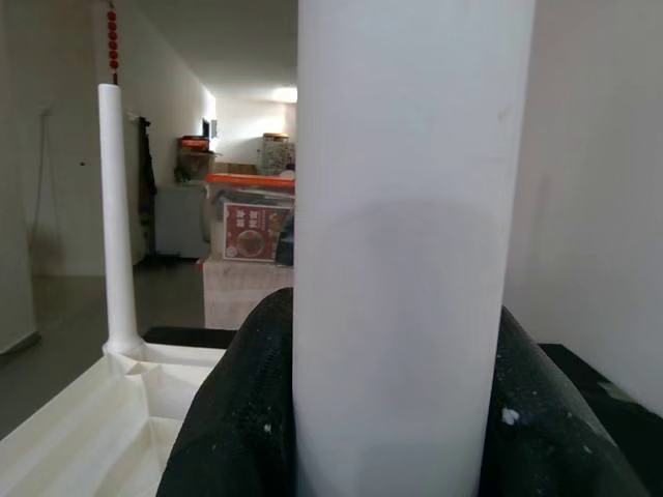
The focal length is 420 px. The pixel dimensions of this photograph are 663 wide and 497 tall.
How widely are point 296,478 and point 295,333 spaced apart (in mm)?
22

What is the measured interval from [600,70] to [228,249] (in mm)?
1079

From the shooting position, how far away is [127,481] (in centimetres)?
40.2

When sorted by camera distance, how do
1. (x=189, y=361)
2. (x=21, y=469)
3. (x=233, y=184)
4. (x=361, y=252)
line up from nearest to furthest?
(x=361, y=252)
(x=21, y=469)
(x=189, y=361)
(x=233, y=184)

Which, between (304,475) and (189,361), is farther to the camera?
(189,361)

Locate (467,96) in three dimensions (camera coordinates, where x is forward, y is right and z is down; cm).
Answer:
(5.6, 1.8, -2.0)

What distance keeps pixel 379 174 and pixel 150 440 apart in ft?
1.58

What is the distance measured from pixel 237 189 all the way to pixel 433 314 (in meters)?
1.34

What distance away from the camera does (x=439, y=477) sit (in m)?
0.06

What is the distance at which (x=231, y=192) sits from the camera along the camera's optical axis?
134.4 cm

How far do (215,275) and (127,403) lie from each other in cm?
86.9

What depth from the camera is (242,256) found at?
4.509 feet

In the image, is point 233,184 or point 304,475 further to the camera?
point 233,184

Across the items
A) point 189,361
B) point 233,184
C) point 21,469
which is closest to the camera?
point 21,469

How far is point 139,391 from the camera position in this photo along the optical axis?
0.52 metres

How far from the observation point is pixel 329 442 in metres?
0.06

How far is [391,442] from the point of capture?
5.8 centimetres

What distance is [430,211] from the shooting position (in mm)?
57

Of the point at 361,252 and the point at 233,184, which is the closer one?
the point at 361,252

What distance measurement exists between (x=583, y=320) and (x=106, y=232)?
2.654 ft

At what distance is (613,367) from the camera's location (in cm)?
72.5

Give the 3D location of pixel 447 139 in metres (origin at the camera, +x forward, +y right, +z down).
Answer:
(0.056, 0.015, -0.014)

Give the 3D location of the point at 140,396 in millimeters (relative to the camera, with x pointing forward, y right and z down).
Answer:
(510, -234, 183)
